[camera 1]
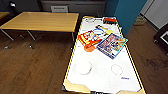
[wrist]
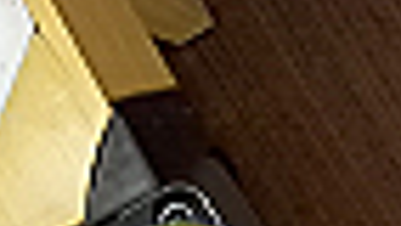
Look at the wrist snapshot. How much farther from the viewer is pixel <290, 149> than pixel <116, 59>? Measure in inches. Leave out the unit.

29.5

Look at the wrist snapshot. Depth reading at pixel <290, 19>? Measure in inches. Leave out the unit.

38.9

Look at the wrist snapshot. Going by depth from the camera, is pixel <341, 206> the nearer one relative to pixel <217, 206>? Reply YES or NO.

NO.

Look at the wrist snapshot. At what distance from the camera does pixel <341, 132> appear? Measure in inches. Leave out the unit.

39.1

